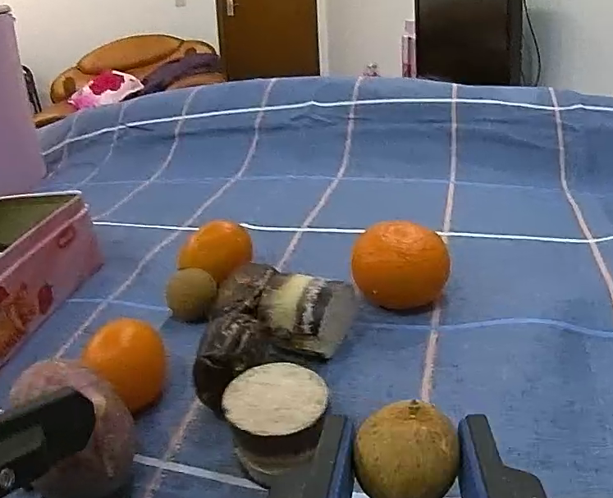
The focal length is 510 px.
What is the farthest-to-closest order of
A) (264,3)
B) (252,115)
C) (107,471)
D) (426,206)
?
(264,3)
(252,115)
(426,206)
(107,471)

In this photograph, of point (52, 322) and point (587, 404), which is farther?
point (52, 322)

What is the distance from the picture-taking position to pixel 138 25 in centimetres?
386.1

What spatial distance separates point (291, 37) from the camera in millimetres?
4257

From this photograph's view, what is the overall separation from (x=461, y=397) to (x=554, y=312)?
0.235 ft

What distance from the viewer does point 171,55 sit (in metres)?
3.705

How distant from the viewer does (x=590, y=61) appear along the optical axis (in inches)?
49.66

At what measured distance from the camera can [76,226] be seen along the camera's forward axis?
0.289 m

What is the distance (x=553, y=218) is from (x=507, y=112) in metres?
0.130

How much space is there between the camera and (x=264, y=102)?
18.45 inches

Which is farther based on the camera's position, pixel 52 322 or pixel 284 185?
pixel 284 185

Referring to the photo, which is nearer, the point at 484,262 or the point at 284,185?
the point at 484,262

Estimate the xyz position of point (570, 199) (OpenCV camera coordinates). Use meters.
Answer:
(0.188, -0.039, 0.327)

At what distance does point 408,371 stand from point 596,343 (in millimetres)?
84

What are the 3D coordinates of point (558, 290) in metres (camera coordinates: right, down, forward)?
(0.124, 0.019, 0.227)

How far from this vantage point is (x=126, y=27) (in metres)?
3.845

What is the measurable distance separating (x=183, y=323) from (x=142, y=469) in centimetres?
8.9

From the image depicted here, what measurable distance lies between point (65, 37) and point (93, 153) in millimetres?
4105

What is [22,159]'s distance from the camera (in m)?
0.503

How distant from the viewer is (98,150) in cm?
52.9

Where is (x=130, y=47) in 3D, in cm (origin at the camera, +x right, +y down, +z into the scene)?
(-145.1, -160.9, 364.2)

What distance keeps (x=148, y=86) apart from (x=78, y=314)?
345.4cm

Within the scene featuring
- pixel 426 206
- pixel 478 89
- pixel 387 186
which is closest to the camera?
pixel 426 206
